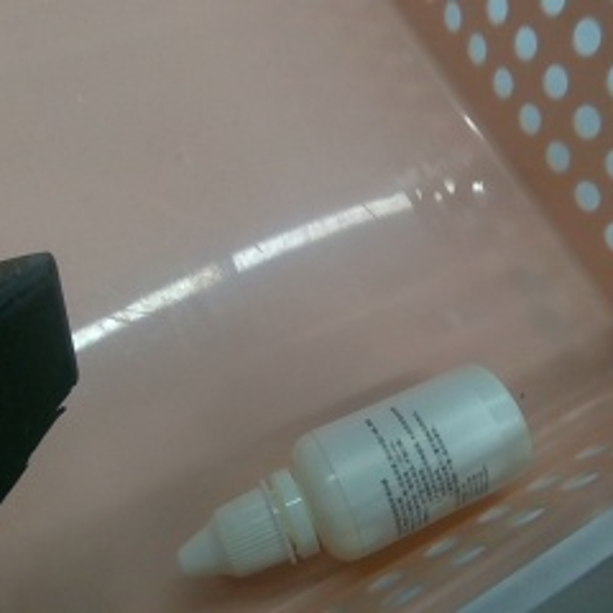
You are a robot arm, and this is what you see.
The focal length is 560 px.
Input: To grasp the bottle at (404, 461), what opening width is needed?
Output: 1.2 in
